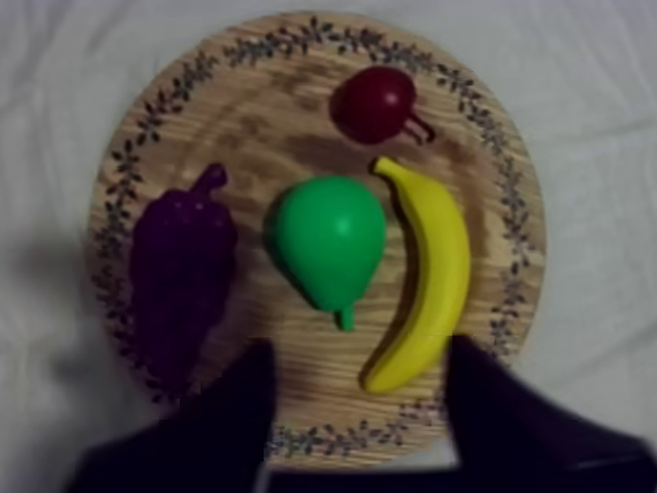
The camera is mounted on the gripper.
(1) camera to point (386,109) distance pls
Give it in centimetres. Tell me briefly.
Solution: Close to 32.0 centimeters.
(2) How much distance separates the camera from point (265,274)? Give it in centimetres. Tell me briefly.
Solution: Roughly 34.3 centimeters from the viewpoint.
(3) whats closer to the camera point (413,180) or point (168,262)
Answer in a sentence.
Solution: Point (168,262) is closer.
(4) Can you tell me which is farther away, point (336,156) or point (336,278)? Answer in a sentence.
Solution: Point (336,156), it's more distant.
(5) i need the depth for point (500,324)
Give it in centimetres. Tell me briefly.
Solution: About 35.3 centimeters from the camera.
